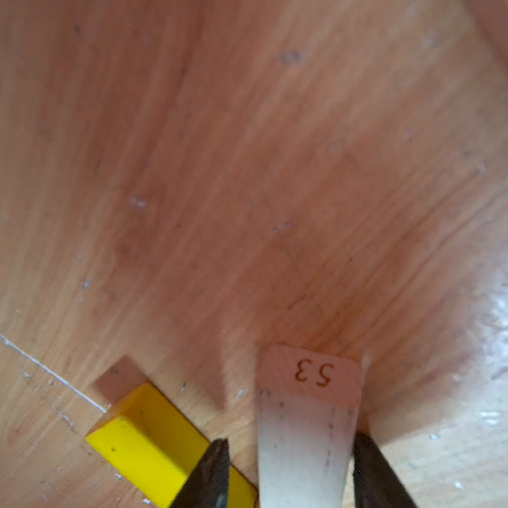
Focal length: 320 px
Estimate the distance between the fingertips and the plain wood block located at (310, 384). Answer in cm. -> It measures 3.0 cm.
